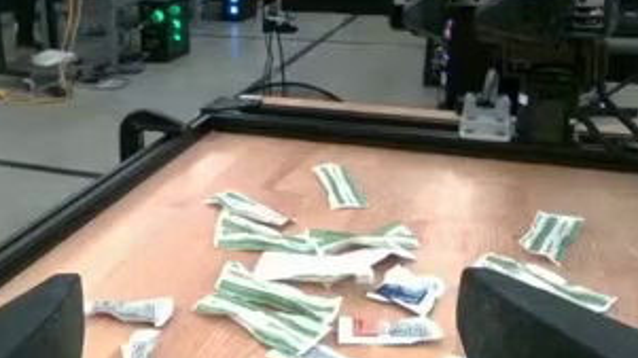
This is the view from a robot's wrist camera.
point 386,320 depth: 17.2 inches
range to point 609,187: 26.5 inches
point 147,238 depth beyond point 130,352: 5.8 inches
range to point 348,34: 185.4 inches
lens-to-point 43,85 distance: 161.1 inches
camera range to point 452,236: 22.1 inches
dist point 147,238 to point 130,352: 6.3 inches
